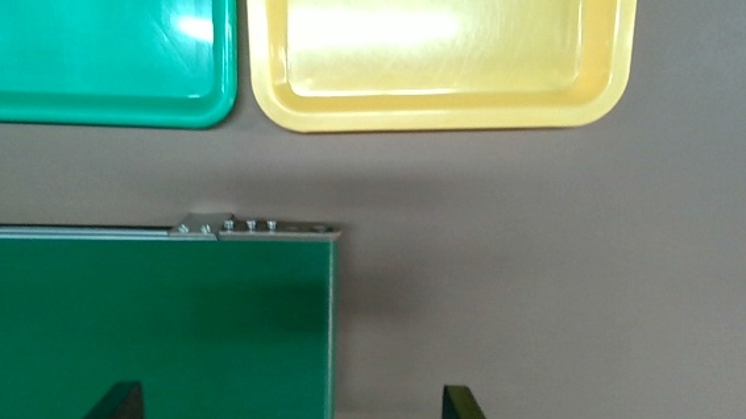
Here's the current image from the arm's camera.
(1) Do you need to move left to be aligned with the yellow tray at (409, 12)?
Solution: no
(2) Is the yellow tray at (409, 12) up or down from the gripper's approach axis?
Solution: up
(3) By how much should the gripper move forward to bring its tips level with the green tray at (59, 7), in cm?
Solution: 23.2 cm
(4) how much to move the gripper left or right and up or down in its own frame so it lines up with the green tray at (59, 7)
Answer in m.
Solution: 0.187 m left, then 0.186 m up
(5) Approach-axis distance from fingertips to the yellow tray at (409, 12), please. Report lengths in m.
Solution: 0.229 m
